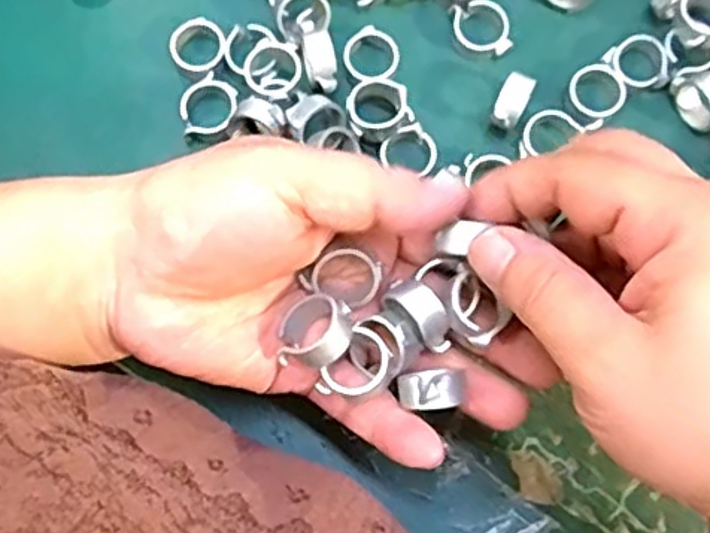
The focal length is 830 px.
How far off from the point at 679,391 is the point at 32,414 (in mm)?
155

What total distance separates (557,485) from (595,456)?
0.057ft

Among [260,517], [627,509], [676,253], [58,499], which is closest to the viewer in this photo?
[58,499]

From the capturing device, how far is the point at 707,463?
0.630 feet

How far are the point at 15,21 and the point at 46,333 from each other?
155 mm

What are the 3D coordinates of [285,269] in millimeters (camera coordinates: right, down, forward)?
(-20, 1, 237)

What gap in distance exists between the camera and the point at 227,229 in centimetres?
22.2

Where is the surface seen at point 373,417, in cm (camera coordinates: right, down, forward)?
(0.5, 4.5, 24.5)

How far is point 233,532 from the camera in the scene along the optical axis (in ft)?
0.716

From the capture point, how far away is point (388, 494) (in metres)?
0.288

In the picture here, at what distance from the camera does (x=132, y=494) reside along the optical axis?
0.200 meters

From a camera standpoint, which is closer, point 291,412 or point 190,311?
point 190,311

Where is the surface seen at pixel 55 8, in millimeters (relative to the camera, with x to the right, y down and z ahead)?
(-119, -102, 332)

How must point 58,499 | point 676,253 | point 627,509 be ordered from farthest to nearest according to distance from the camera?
point 627,509 > point 676,253 > point 58,499

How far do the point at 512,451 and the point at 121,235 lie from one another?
0.154 metres

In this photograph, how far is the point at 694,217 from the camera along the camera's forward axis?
7.86 inches

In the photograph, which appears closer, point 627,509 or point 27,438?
point 27,438

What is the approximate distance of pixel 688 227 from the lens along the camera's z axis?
19.9 cm

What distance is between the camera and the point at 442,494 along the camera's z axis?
29.0cm

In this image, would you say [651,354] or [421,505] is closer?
[651,354]

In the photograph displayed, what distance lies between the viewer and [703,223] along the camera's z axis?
19.8cm

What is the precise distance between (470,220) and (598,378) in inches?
2.44

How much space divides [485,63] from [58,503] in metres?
0.230
